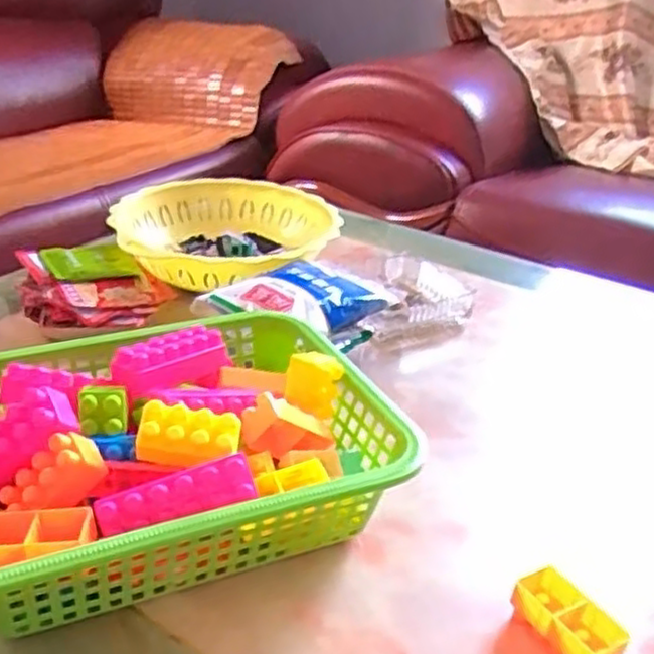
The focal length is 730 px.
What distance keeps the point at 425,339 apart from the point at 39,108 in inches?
57.09

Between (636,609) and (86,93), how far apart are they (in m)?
1.809

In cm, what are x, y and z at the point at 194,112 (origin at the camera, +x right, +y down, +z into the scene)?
(-31.3, -49.5, 174.4)

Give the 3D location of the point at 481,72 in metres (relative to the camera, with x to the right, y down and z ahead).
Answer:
(0.328, -0.546, 1.715)

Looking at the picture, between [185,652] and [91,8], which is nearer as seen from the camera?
[185,652]

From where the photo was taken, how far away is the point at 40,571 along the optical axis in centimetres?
33.5

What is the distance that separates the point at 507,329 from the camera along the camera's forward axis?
0.786 m

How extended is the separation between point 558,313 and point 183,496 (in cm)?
57.1

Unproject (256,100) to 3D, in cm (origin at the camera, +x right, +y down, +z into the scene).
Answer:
(-16.1, -49.2, 166.1)

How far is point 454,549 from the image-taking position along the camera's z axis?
488 millimetres

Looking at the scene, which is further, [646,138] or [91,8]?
[91,8]

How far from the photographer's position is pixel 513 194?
1.441 m

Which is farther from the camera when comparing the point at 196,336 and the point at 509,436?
the point at 509,436

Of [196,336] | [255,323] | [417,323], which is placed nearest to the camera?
[196,336]

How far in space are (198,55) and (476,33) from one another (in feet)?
2.323

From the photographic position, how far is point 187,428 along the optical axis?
0.423m

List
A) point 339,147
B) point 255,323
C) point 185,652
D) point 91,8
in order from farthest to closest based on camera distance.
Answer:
point 91,8, point 339,147, point 255,323, point 185,652

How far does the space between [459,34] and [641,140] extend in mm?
615

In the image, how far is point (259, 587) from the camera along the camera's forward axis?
1.431ft

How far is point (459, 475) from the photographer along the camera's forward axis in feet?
1.834

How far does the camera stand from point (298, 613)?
42.2 centimetres

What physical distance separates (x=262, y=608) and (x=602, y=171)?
53.91 inches

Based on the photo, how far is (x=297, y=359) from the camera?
517mm
